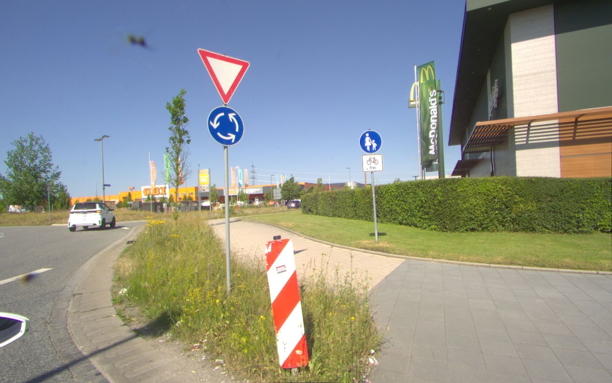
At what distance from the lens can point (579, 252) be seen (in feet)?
21.0

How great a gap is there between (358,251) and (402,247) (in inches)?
44.8

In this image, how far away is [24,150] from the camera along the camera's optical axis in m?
40.2

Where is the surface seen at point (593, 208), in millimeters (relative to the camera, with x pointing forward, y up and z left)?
(8270, -287, -7594)

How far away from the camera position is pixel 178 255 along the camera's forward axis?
306 inches

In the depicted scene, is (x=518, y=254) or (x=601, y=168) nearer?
(x=518, y=254)

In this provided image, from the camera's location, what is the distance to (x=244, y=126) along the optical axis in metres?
4.93

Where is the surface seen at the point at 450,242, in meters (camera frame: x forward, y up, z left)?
(8.33, -1.15, -3.84)

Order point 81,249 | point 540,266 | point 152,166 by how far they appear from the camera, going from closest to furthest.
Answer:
1. point 540,266
2. point 81,249
3. point 152,166

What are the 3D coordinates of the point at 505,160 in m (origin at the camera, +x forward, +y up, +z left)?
(16.41, 1.85, -10.42)

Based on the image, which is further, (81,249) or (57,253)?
(81,249)

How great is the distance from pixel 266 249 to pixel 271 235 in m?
2.92

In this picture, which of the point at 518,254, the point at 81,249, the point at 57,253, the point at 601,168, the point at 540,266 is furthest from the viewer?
the point at 601,168

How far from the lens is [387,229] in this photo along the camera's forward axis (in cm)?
1156

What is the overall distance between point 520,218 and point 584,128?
7333 millimetres

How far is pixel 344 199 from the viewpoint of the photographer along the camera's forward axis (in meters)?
17.6

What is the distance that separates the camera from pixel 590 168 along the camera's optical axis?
1288 centimetres

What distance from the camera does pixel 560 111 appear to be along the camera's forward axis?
43.5ft

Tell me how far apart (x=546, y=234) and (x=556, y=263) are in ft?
12.5

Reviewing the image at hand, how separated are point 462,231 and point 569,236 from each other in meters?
2.58

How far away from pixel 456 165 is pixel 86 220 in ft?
100

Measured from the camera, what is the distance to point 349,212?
17.1 metres

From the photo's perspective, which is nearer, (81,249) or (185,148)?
(81,249)
